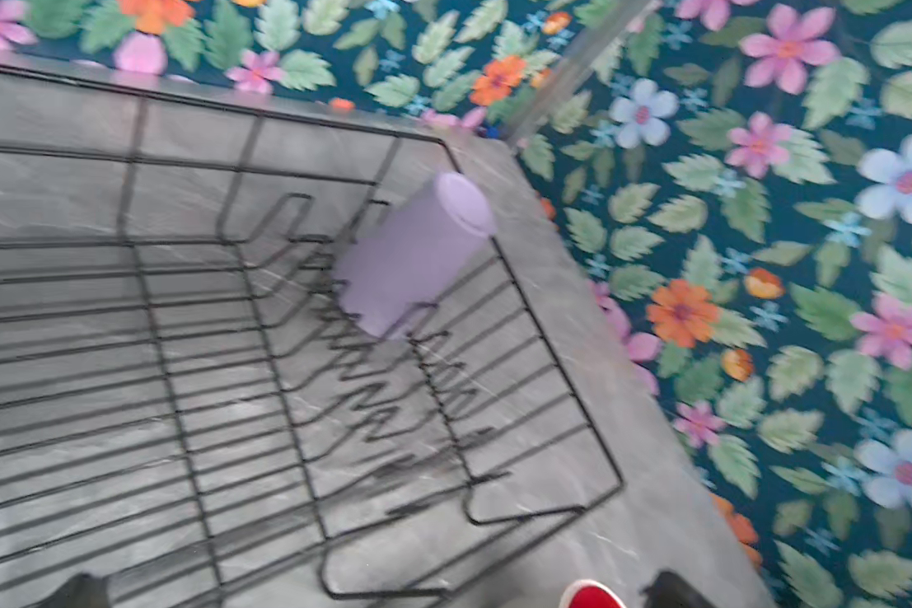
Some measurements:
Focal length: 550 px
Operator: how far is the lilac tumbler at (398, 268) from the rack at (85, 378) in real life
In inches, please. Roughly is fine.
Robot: 9
